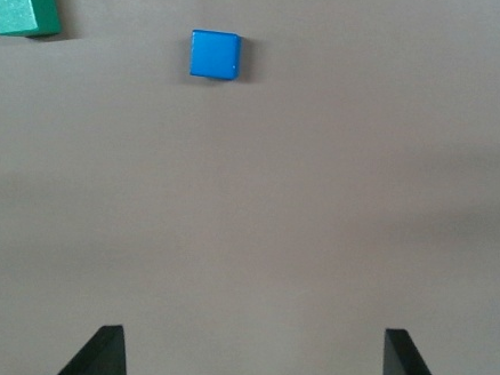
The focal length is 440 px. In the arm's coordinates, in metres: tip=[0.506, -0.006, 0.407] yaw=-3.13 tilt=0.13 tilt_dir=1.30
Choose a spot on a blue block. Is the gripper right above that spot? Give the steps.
Blue block: pixel (215, 50)
Where the gripper would land: (287, 149)
Error right in the image ≈ -0.078 m
Error up in the image ≈ 0.120 m
Image right, in the arm's axes = (cos(yaw), sin(yaw)) = (cos(-3.13), sin(-3.13)) = (-1.000, -0.012)
Image up, in the arm's axes = (-sin(yaw), cos(yaw)) = (0.012, -1.000)
Move = error right × image right + error up × image up = -0.078 × (-1.000, -0.012) + 0.120 × (0.012, -1.000) = (0.079, -0.119) m
Goal = tip + move = (0.506, -0.006) + (0.079, -0.119) = (0.585, -0.125) m
Length of the move = √(0.079² + (-0.119)²) = 0.143 m
Lined up (within 0.02 m)? 0.143 ≥ 0.02, so no
